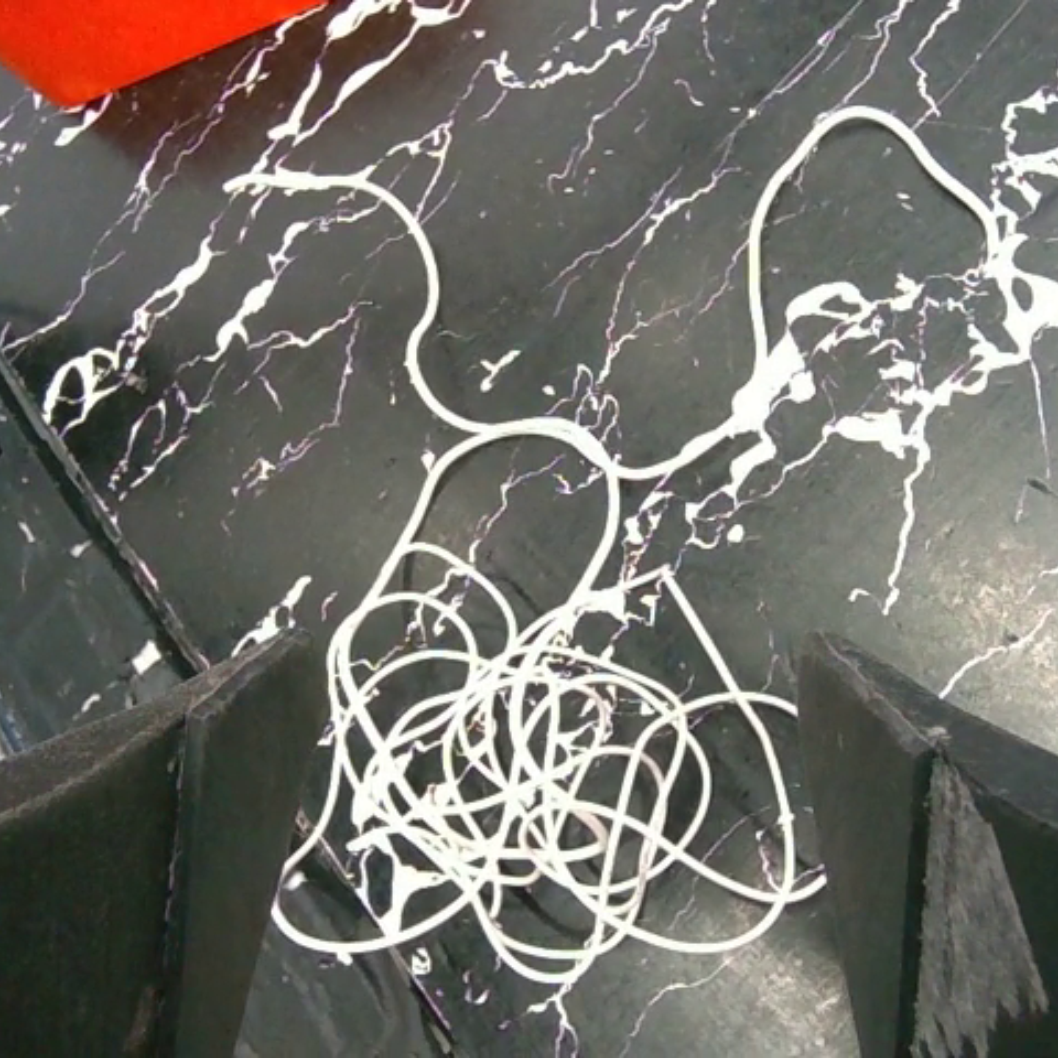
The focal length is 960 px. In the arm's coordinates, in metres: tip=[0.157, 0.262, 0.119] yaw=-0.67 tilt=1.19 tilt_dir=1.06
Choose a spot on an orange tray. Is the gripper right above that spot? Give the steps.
Orange tray: pixel (78, 45)
Where the gripper would land: (703, 711)
Error right in the picture ≈ -0.227 m
Error up in the picture ≈ 0.256 m
Picture right, in the arm's axes = (cos(yaw), sin(yaw)) = (cos(-0.67), sin(-0.67)) = (0.784, -0.621)
Picture up, in the arm's axes = (-sin(yaw), cos(yaw)) = (0.621, 0.784)
Move = error right × picture right + error up × picture up = -0.227 × (0.784, -0.621) + 0.256 × (0.621, 0.784) = (-0.019, 0.342) m
Goal = tip + move = (0.157, 0.262) + (-0.019, 0.342) = (0.138, 0.604) m
Distance to move = √((-0.019)² + 0.342²) = 0.343 m
Lined up (within 0.02 m)? 0.343 ≥ 0.02, so no
